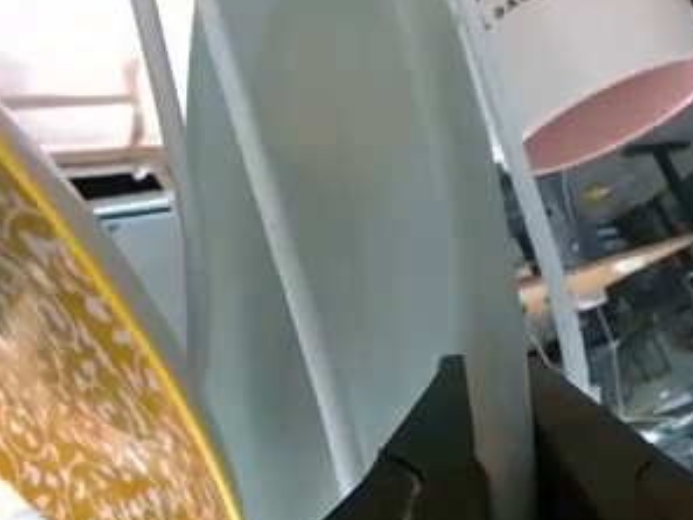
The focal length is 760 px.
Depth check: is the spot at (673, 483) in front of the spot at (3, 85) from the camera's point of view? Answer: Yes.
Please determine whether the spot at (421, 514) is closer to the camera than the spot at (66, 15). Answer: Yes.
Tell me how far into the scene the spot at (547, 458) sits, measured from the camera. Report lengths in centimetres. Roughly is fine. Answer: 7 cm.
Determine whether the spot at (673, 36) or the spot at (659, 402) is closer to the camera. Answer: The spot at (673, 36).
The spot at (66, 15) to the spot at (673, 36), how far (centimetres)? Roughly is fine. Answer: 21 cm.
